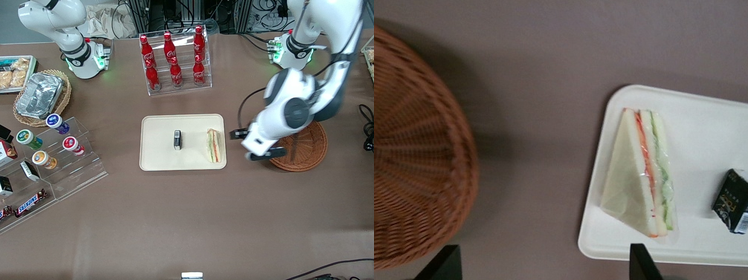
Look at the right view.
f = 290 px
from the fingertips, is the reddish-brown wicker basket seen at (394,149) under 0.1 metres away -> no
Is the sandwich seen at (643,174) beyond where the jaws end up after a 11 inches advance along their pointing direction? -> no
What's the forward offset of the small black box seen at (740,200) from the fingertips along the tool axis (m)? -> In the gripper's forward direction, the gap from the tips to the small black box seen at (740,200) measures 0.211 metres.
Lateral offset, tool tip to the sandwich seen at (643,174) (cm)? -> The side-to-side move that centers the gripper on the sandwich seen at (643,174) is 8.1 centimetres to the right.
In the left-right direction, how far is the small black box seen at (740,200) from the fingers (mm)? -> Measured left/right from the fingertips, the small black box seen at (740,200) sits 224 millimetres to the right.
